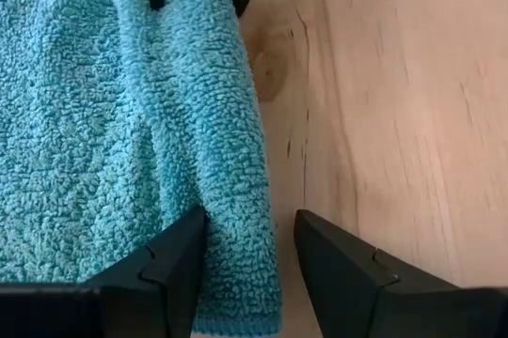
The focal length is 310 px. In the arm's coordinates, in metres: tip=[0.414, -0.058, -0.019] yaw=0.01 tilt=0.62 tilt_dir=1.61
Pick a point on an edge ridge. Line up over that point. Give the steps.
Edge ridge: pixel (235, 236)
Going straight down, the gripper lands at: (256, 224)
Offset right in the image ≈ -0.007 m
Offset up in the image ≈ -0.005 m
Image right, in the arm's axes = (cos(yaw), sin(yaw)) = (cos(0.01), sin(0.01)) = (1.000, 0.010)
Image up, in the arm's axes = (-sin(yaw), cos(yaw)) = (-0.010, 1.000)
Move = offset right * image right + offset up * image up = -0.007 * (1.000, 0.010) + (-0.005) * (-0.010, 1.000) = (-0.007, -0.005) m
New position = tip + move = (0.414, -0.058) + (-0.007, -0.005) = (0.407, -0.063) m
Distance to move = sqrt((-0.007)^2 + (-0.005)^2) = 0.009 m
Lined up already (within 0.02 m)? 0.009 < 0.02, so yes
